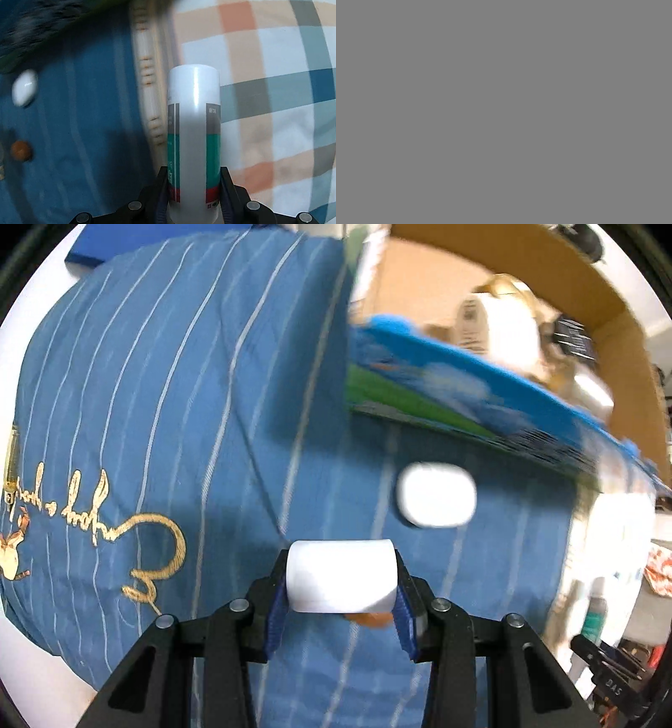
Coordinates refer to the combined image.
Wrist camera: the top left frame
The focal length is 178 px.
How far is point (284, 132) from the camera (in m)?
0.132
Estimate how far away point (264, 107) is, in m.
0.131
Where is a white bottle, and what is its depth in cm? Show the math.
Position in the image: (193, 149)
Endpoints: (167, 162), (220, 163)
Apparent size = sqrt((220 - 167)**2 + (163 - 162)**2) = 53 px
Physical size ~ 3.1 cm
Distance from the camera = focal length * physical size / apparent size = 178 * 3.1 / 53 = 10.4 cm
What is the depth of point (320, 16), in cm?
11.1
